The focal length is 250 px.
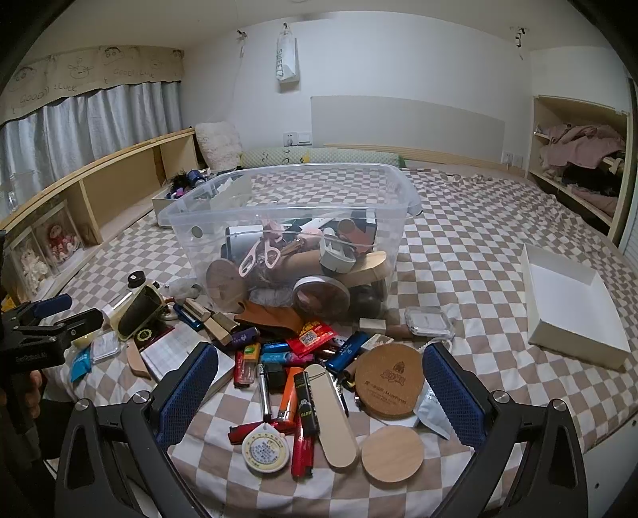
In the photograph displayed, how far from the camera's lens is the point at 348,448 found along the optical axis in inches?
7.83

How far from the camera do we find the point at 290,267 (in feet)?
1.144

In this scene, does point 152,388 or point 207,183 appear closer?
point 152,388

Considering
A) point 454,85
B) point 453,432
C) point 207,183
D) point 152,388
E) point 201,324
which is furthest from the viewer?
point 454,85

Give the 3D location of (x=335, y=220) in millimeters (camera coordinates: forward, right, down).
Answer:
(271, 16, -60)

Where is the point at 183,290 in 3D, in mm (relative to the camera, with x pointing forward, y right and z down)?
(392, -247, 30)

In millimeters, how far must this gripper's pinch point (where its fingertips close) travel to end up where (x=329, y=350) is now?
206

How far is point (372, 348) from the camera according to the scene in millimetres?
296

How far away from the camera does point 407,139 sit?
1159mm

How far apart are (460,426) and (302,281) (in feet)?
0.956

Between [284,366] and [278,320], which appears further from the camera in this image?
[278,320]

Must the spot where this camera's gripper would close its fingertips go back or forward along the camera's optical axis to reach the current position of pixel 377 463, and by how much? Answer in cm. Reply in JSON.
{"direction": "forward", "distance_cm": 5.6}

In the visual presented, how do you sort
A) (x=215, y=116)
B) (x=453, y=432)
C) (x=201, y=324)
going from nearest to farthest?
(x=453, y=432) < (x=201, y=324) < (x=215, y=116)

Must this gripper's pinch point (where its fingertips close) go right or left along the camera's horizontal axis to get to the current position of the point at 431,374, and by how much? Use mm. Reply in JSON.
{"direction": "right", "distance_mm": 50}

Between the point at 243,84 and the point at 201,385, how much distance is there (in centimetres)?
155.7

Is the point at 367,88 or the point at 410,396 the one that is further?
the point at 367,88

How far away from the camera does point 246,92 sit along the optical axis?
1.096m

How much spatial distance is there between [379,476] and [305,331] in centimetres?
22.4

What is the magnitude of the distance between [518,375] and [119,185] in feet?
4.809

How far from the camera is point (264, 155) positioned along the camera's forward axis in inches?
47.98

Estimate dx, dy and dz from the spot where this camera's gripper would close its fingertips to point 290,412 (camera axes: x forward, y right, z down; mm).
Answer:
(113, -36, 118)

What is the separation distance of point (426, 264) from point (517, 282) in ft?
0.728

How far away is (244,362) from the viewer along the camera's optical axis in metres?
0.303

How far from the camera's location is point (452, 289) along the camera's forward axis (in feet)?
1.389

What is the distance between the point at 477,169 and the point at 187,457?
158.9 cm

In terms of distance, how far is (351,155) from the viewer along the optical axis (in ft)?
3.820

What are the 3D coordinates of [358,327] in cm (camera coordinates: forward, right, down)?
(34.4, 5.3, 7.7)
